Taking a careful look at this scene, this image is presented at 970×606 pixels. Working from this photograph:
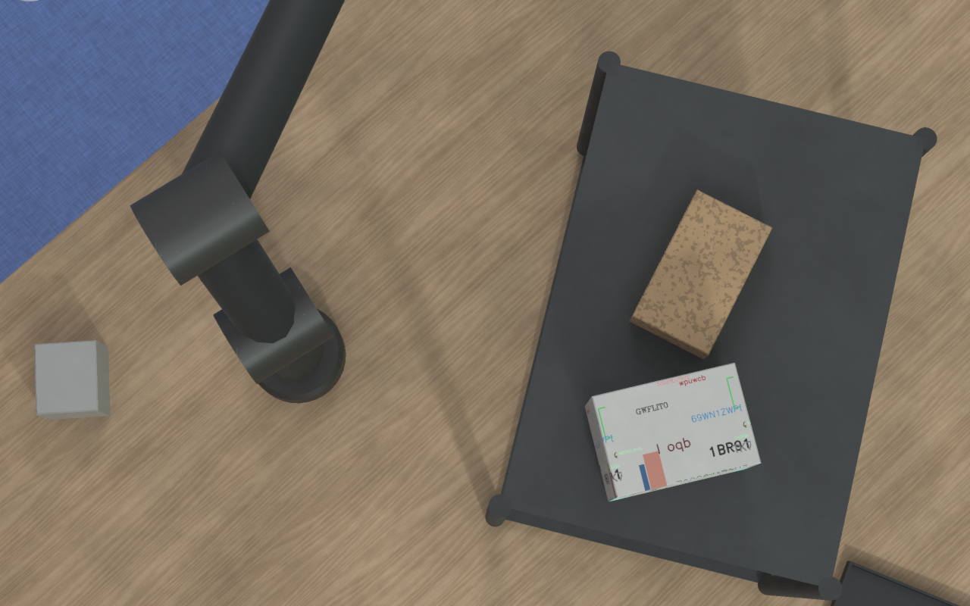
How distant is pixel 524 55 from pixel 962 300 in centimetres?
45.0

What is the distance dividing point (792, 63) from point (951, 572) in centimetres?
47.4

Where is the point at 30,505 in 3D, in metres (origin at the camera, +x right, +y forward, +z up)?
(-0.395, 1.443, -0.176)

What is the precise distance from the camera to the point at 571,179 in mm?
1493

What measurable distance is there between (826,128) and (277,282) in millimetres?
423

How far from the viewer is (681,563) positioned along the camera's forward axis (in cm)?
143.3

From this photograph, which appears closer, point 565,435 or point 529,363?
point 565,435

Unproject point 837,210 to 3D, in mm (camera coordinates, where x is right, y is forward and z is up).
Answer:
(261, 1231, 69)

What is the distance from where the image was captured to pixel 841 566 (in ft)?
4.73

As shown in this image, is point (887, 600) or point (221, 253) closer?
point (221, 253)

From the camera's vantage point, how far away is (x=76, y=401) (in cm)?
140.8

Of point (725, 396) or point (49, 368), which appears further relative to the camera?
point (49, 368)

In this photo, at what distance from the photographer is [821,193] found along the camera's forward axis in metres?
1.23

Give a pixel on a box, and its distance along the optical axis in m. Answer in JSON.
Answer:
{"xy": [701, 274], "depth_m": 1.196}

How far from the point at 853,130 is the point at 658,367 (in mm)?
232

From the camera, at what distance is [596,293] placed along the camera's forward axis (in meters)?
1.22

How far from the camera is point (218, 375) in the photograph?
146.2 centimetres

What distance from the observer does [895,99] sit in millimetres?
1508
